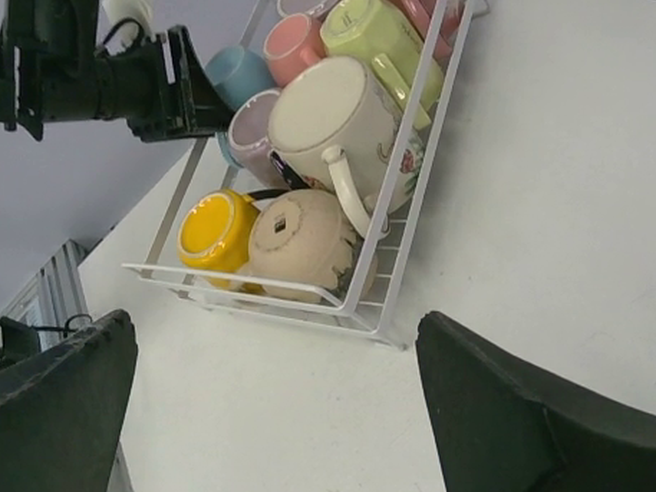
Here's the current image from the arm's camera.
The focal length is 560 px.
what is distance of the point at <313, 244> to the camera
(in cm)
43.2 cm or so.
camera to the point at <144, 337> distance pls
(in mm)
About 687 mm.
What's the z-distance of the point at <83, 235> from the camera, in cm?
Its depth is about 92.6 cm.
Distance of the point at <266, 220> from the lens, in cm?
Maybe 46.1 cm.
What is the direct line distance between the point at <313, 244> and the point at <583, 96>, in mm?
285 mm or so.
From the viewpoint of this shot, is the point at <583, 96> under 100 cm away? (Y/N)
Y.
